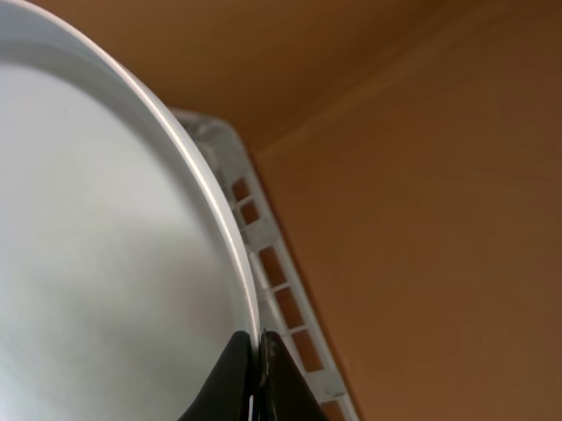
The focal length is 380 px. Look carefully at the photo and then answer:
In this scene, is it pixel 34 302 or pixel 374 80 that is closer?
pixel 34 302

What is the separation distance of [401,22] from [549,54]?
0.183 meters

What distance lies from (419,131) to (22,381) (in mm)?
539

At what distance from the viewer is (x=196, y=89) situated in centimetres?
43.4

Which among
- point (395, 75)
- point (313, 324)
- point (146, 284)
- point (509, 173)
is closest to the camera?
point (146, 284)

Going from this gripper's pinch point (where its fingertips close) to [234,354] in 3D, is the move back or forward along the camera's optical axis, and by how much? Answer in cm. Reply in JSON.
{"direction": "back", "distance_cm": 1.8}

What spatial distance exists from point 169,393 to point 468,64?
0.559 meters

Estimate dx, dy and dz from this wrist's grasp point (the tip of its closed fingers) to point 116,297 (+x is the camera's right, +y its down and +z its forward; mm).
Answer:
(-47, -6, 27)

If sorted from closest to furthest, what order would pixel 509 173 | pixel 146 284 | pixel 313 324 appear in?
pixel 146 284
pixel 313 324
pixel 509 173

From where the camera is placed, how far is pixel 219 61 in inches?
16.04

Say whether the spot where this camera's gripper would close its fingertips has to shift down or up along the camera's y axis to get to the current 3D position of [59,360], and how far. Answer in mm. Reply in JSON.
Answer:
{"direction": "down", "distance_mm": 24}

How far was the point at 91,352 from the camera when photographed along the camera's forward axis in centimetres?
13.3

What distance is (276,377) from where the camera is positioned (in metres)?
0.068

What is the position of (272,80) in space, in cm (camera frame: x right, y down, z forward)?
(-1.2, -16.7, 48.6)

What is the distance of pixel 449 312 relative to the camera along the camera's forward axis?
1.771 ft

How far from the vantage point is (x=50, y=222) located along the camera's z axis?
0.120m

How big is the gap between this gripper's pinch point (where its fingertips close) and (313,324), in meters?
0.367

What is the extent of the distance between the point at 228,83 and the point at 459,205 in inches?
13.68

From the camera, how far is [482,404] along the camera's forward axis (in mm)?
519

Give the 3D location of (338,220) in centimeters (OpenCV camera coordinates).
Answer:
(9.0, 1.6, 60.9)

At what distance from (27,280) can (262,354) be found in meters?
0.104

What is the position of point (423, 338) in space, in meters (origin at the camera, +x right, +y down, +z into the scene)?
(0.201, 0.182, 0.553)

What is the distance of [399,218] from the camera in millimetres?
568

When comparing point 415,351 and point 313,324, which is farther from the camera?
point 415,351

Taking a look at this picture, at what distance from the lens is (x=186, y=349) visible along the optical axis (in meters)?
0.117

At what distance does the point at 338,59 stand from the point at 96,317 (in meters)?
0.474

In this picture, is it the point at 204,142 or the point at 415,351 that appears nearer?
the point at 204,142
